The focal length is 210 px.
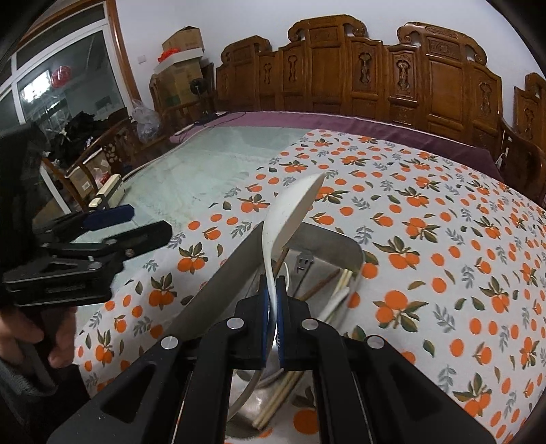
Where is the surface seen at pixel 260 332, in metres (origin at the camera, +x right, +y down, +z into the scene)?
(-0.004, 0.040, 0.076)

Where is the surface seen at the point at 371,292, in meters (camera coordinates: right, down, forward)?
(0.110, 0.068, 0.207)

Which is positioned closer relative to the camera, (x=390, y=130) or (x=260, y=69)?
(x=390, y=130)

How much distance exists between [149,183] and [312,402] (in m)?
0.654

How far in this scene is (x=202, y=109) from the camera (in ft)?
5.073

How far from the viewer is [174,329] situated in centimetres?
16.5

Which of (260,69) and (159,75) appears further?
(159,75)

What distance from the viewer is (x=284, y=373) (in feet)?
0.543

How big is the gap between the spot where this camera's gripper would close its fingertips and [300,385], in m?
0.111

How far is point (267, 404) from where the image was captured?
0.472ft

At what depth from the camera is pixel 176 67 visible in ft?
4.087

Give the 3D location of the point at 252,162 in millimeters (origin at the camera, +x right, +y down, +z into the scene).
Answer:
(-46, -164, 487)

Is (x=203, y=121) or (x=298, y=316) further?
(x=203, y=121)

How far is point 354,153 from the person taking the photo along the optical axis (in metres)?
0.437

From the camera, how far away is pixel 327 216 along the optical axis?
12.00 inches

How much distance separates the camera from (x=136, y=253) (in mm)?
114

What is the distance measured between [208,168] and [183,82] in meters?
1.521

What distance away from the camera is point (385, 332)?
0.562 feet

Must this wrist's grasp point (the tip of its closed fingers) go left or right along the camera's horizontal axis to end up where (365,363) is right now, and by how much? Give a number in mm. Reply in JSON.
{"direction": "right", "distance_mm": 32}

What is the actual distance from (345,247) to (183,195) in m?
0.380

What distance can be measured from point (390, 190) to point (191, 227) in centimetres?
35.1

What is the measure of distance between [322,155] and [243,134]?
0.340 m

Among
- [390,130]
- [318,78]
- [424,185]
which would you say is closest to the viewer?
[424,185]

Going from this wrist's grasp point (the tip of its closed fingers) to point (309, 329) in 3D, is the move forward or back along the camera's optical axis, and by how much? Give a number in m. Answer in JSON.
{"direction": "back", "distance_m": 0.055}

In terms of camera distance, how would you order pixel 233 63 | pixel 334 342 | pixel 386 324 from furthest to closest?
pixel 233 63 > pixel 386 324 > pixel 334 342

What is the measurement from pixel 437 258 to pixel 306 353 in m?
0.251

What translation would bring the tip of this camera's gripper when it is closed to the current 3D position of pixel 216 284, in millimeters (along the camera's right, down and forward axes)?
(-57, 17, 72)
